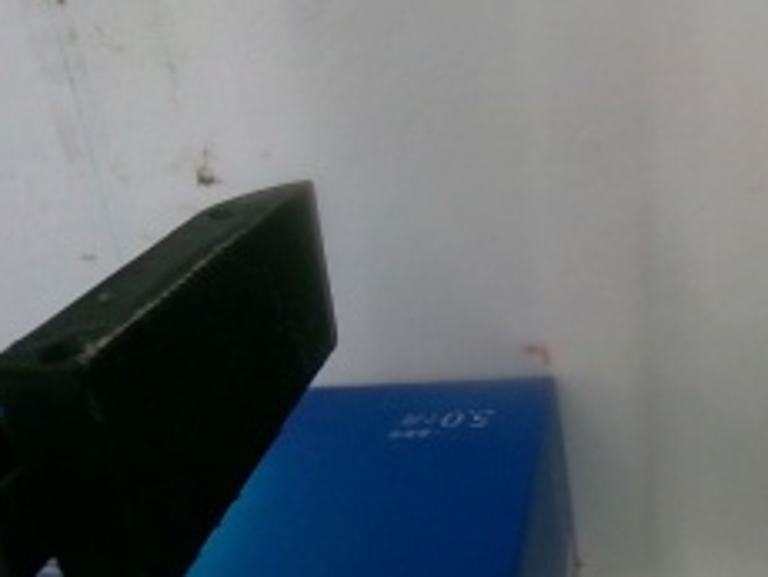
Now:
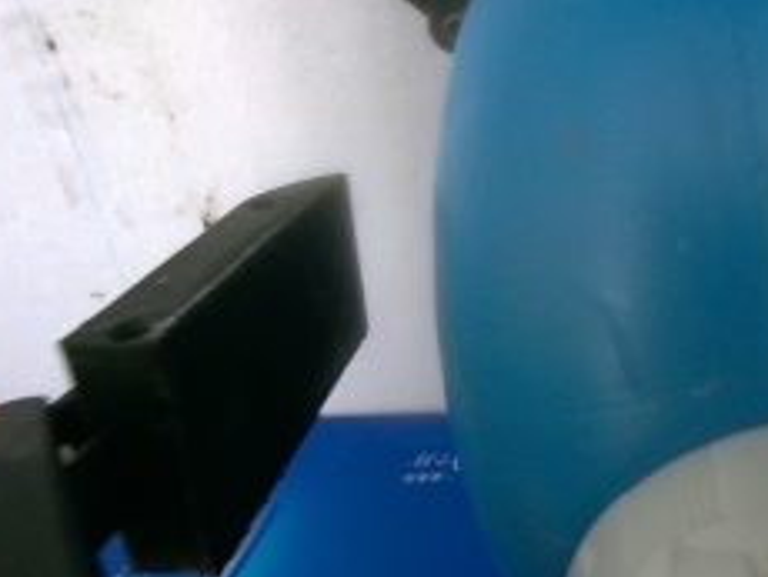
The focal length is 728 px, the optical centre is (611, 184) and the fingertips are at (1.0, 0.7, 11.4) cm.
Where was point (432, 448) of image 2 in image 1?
[420, 410]
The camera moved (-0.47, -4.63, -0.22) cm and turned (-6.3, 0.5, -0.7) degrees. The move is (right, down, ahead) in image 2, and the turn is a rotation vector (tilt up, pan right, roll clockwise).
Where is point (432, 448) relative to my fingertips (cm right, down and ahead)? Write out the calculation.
Same point in image 1: (420, 410)
Lens distortion: small
Without the rotation = (420, 410) rotated by (6.3, -0.5, 0.7) degrees = (416, 323)
Disparity in y = 323 - 448 = -125 px
Pixels from centre = 323 - 184 = 139 px
Depth = (focal length * move down - pixels from centre * move ahead) / disparity = (728 * (-4.63) - 139 * (-0.22)) / (-125) = (-3370.64 - (-30.58)) / (-125) = -3340.06 / (-125) = 26.7 cm
Right of the camera = (x - centre x) * depth / focal length = (432 - 611) * 26.7 / 728 = -6.6 cm
Down from the camera = (y - centre y) * depth / focal length = (448 - 184) * 26.7 / 728 = 9.7 cm
From the fingertips = (right, down, depth) - fingertips = (-6.6, 9.7, 26.7) - (1.0, 0.7, 11.4) = (-7.6, 9.0, 15.3) cm
Between the fingers? no
